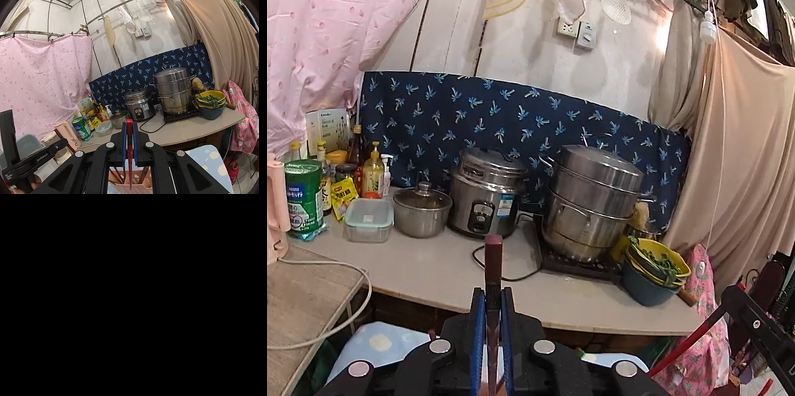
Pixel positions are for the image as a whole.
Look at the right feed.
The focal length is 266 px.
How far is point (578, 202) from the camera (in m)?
0.713
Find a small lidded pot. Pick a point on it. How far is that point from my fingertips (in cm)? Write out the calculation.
Where the fingertips would meet: at (492, 294), depth ≈ 13.1 cm
Small lidded pot: at (423, 209), depth ≈ 75.8 cm
Forward = object depth - fingertip depth = 75.8 - 13.1 = 62.7 cm
Right of the fingertips ≈ -20.3 cm
Down from the fingertips ≈ -8.3 cm
Total distance = √(forward² + right² + down²) = √(62.7² + (-20.3)² + (-8.3)²) = 66.4 cm
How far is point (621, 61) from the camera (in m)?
0.928
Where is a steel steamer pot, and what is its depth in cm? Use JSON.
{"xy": [594, 205], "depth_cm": 69.6}
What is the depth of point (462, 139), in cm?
101.2
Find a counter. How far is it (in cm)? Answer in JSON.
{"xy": [448, 273], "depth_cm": 67.9}
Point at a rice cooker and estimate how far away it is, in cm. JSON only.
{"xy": [485, 200], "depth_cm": 80.0}
